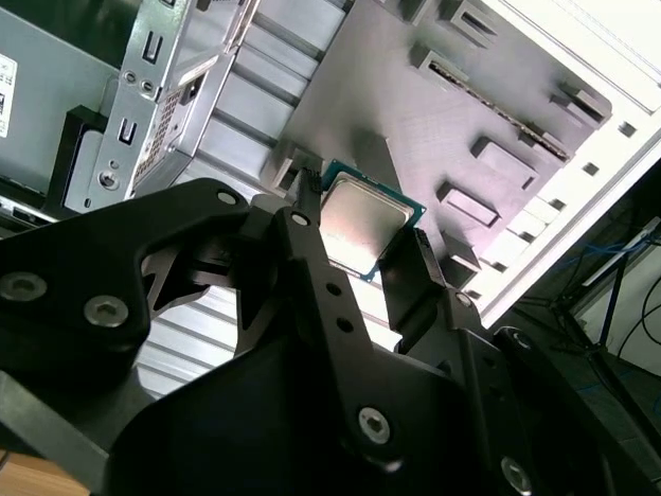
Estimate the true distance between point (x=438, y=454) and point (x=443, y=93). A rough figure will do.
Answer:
12 inches
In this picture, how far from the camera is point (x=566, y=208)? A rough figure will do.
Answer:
It's about 15 inches away.
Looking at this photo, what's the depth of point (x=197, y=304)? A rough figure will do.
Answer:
I'd estimate 18 inches.
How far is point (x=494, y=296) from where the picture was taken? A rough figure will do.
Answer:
Its depth is about 17 inches.
